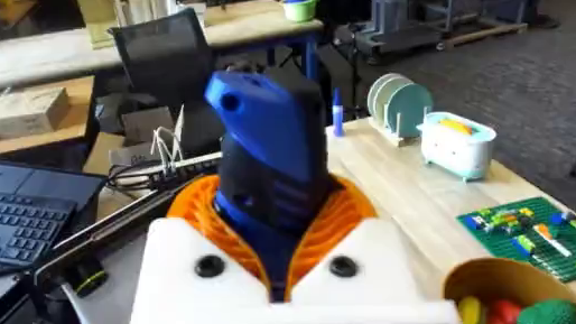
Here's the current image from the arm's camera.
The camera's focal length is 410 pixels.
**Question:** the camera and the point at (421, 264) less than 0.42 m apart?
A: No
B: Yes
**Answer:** A

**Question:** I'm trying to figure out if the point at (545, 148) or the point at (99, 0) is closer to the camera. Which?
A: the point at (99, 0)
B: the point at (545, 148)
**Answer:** A

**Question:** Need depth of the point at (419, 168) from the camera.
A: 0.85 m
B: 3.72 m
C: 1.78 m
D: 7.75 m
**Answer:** A

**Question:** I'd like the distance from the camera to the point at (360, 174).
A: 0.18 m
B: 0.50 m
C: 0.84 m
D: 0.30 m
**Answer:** C

